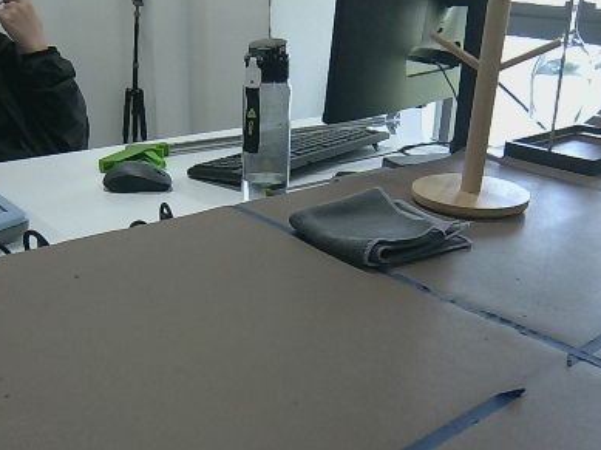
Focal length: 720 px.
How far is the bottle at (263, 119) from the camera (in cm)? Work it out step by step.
Actual size ≈ 6.4 cm
Endpoints: (243, 119), (289, 119)
Size in the image = 289 - 243 = 46 px
Depth = focal length × actual size / size in the image = 720 × 6.4 / 46 = 100.2 cm
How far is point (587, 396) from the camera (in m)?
0.44
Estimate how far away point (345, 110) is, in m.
0.99
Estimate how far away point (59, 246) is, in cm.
64.5
